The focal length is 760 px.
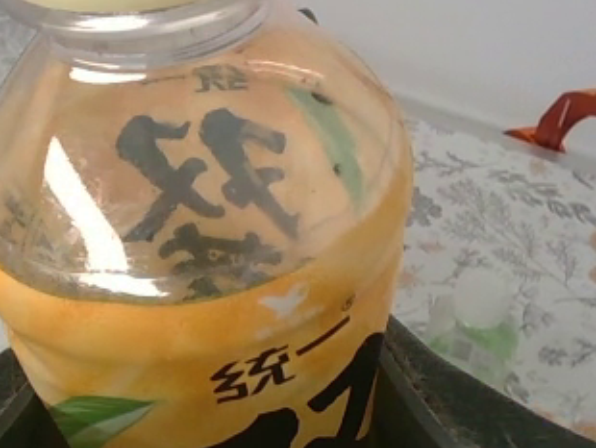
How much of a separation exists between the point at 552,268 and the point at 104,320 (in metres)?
0.64

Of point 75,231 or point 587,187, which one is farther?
point 587,187

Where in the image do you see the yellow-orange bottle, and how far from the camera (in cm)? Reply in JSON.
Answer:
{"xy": [197, 250], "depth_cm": 7.6}

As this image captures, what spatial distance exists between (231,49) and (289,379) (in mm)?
37

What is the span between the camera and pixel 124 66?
78 mm

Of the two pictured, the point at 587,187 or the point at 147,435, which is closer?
the point at 147,435

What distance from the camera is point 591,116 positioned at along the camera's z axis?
75.8cm

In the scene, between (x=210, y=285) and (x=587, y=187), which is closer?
(x=210, y=285)

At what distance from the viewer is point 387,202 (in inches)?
3.44

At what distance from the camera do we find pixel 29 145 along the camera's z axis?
0.08m

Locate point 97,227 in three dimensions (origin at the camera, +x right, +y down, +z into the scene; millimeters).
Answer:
(-21, 0, 76)

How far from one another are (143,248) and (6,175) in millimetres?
19

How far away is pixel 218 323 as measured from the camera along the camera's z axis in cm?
7.7

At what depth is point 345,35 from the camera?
0.84 m

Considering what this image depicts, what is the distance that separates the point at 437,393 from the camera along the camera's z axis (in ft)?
0.31

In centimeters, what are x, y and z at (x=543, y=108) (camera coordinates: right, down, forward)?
(24.5, -11.6, 77.9)

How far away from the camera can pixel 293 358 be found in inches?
3.33
